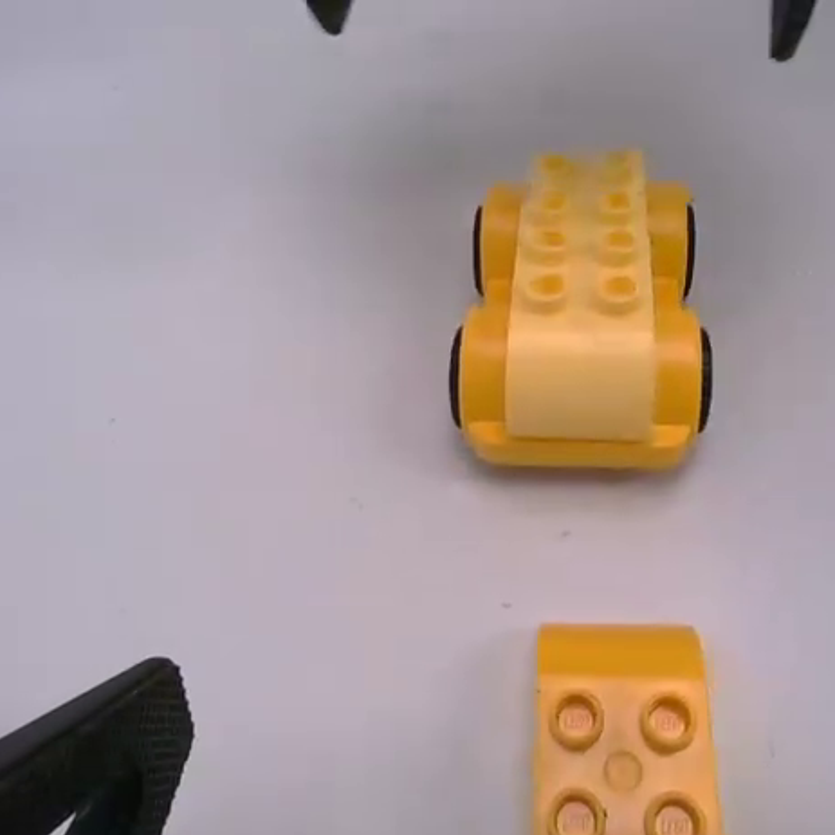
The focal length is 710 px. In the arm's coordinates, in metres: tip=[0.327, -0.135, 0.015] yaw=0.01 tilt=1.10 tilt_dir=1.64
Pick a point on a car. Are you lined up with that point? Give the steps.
Car: pixel (581, 345)
Going straight down, the gripper lands at: (552, 752)
Offset right in the image ~ 0.011 m
Offset up in the image ~ 0.077 m
Image right, in the arm's axes = (cos(yaw), sin(yaw)) = (cos(0.01), sin(0.01)) = (1.000, 0.010)
Image up, in the arm's axes = (-sin(yaw), cos(yaw)) = (-0.010, 1.000)
Move = offset right * image right + offset up * image up = 0.011 * (1.000, 0.010) + 0.077 * (-0.010, 1.000) = (0.010, 0.077) m
New position = tip + move = (0.327, -0.135) + (0.010, 0.077) = (0.337, -0.058) m
Length of the move = sqrt(0.010**2 + 0.077**2) = 0.078 m
Lined up (within 0.02 m)? 0.078 >= 0.02, so no
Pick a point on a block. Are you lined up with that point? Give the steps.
Block: pixel (626, 747)
Going straight down, the gripper lands at: (552, 752)
Offset right in the image ~ 0.013 m
Offset up in the image ~ 0.001 m
Image right, in the arm's axes = (cos(yaw), sin(yaw)) = (cos(0.01), sin(0.01)) = (1.000, 0.010)
Image up, in the arm's axes = (-sin(yaw), cos(yaw)) = (-0.010, 1.000)
Move = offset right * image right + offset up * image up = 0.013 * (1.000, 0.010) + 0.001 * (-0.010, 1.000) = (0.013, 0.001) m
New position = tip + move = (0.327, -0.135) + (0.013, 0.001) = (0.340, -0.134) m
Length of the move = sqrt(0.013**2 + 0.001**2) = 0.013 m
Lined up (within 0.02 m)? 0.013 < 0.02, so yes
